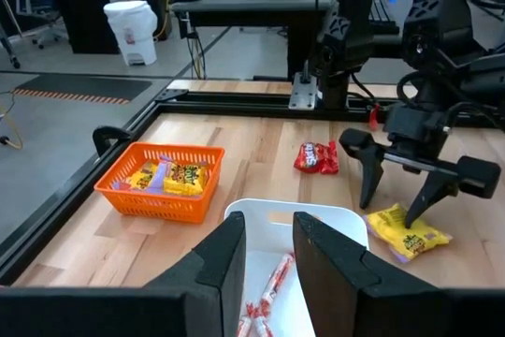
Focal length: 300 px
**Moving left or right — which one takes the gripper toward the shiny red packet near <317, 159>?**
right

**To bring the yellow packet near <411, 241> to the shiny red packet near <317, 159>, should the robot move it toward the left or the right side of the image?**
left

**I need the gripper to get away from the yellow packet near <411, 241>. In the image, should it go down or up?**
up

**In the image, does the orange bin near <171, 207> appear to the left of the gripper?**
Yes.

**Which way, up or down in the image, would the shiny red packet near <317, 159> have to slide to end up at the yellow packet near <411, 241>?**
down

